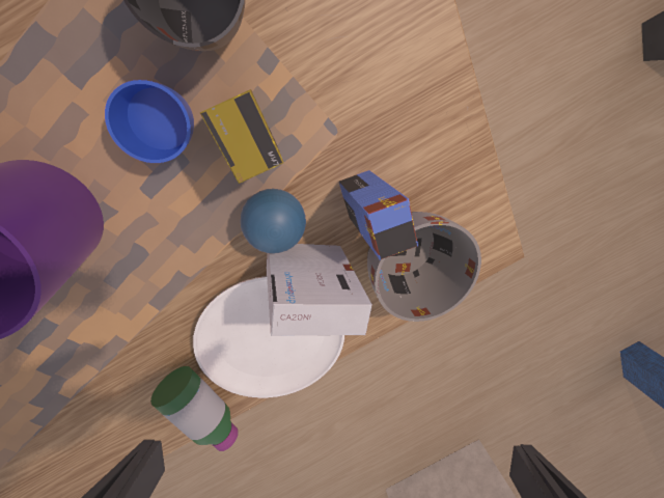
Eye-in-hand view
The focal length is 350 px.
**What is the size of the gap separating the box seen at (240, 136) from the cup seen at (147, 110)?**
roughly 15 mm

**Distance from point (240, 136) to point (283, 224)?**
roughly 82 mm

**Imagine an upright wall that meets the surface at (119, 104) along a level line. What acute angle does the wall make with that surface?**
roughly 4 deg

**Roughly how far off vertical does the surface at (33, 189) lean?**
roughly 1 deg

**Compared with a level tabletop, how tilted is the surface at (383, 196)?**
roughly 90 deg

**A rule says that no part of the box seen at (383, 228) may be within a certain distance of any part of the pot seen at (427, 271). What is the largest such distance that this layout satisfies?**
roughly 3 mm

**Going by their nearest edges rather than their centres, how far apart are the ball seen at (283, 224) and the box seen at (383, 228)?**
roughly 41 mm

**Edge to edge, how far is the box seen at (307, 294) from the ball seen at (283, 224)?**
roughly 5 mm

